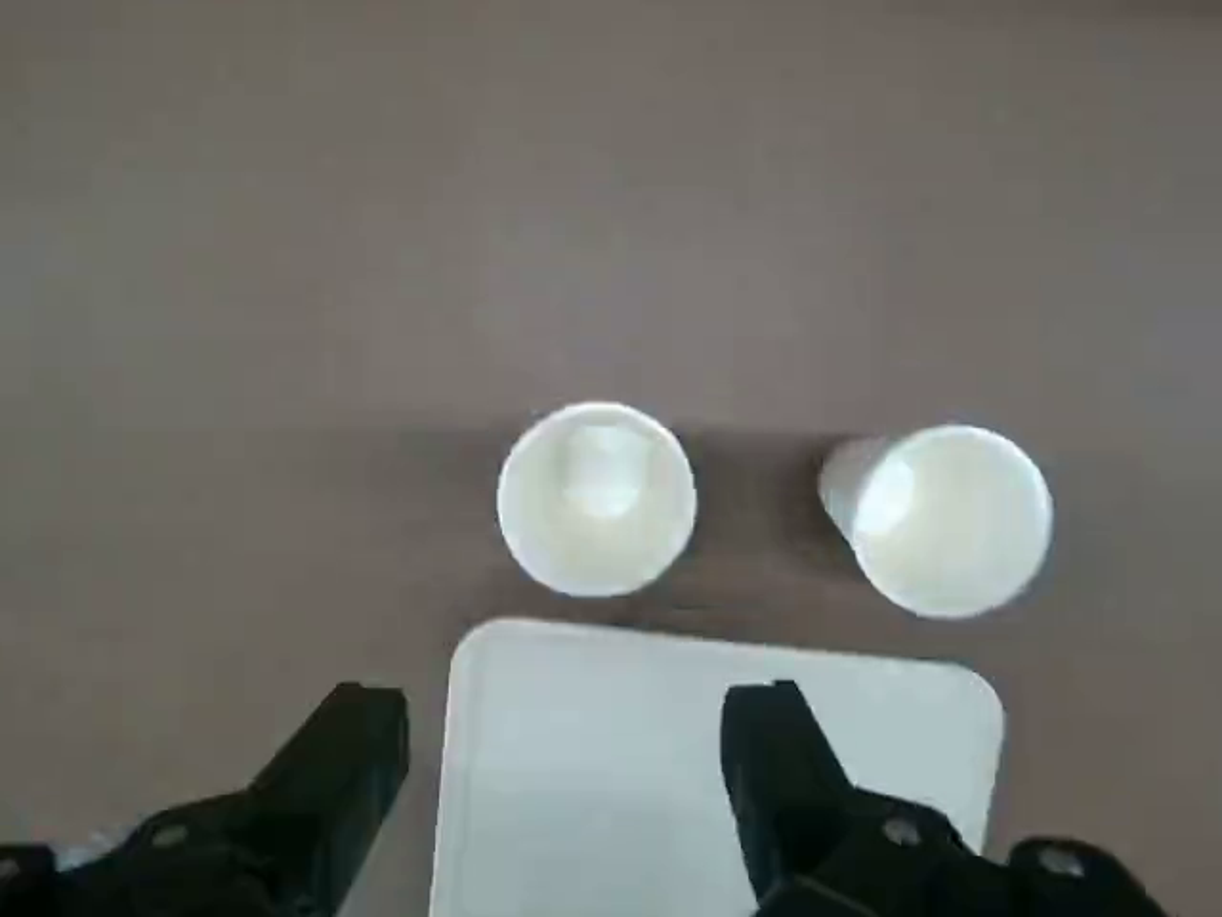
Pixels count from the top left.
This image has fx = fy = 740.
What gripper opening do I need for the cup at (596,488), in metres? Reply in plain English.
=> The breadth of the cup at (596,488) is about 0.079 metres.
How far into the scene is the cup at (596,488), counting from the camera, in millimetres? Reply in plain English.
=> Along the camera's viewing axis, the cup at (596,488) is 399 millimetres out.
